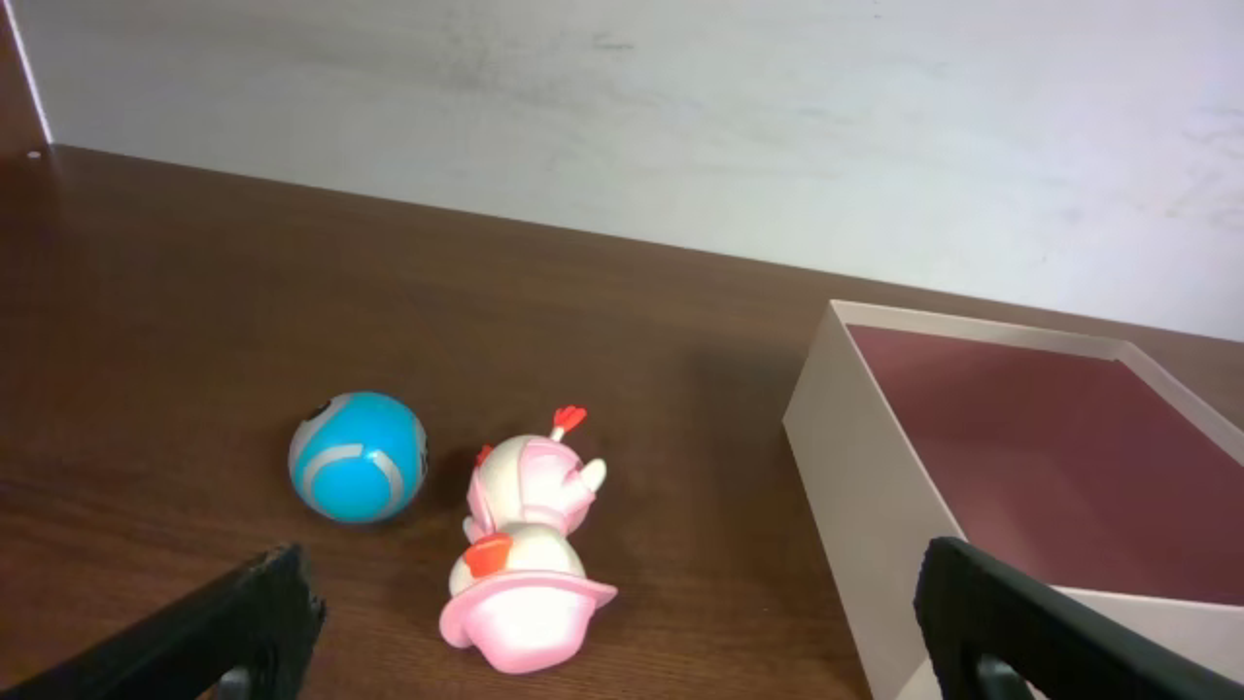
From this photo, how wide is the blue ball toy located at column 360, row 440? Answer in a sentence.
The width across the blue ball toy located at column 360, row 440 works out to 0.056m.
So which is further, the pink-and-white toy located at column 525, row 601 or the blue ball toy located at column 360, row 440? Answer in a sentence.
Depth comparison of the pink-and-white toy located at column 525, row 601 and the blue ball toy located at column 360, row 440: the farther is the blue ball toy.
